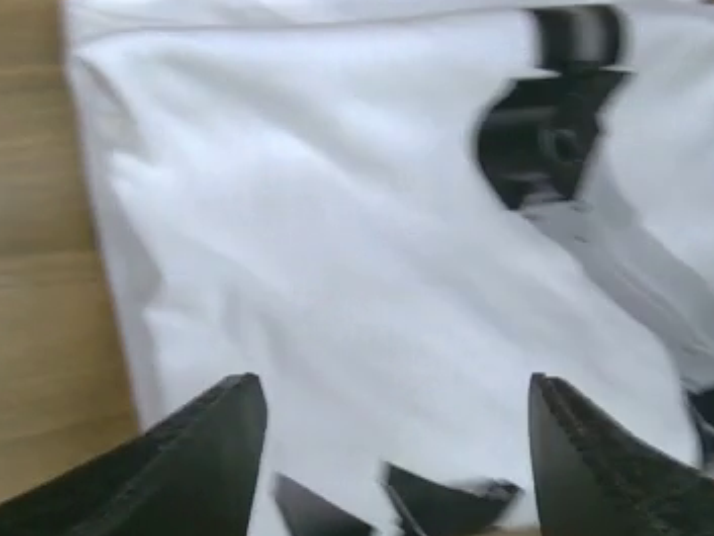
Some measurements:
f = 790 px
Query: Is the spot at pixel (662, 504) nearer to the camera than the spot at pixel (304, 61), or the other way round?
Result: the spot at pixel (662, 504)
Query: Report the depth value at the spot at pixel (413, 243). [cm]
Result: 26.8 centimetres
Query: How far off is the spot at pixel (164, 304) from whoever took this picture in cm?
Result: 24.1 centimetres
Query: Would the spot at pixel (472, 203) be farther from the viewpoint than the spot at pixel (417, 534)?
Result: yes
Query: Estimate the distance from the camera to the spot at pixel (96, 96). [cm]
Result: 24.4 centimetres
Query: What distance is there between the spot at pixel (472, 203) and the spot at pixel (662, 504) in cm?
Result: 20.2 centimetres
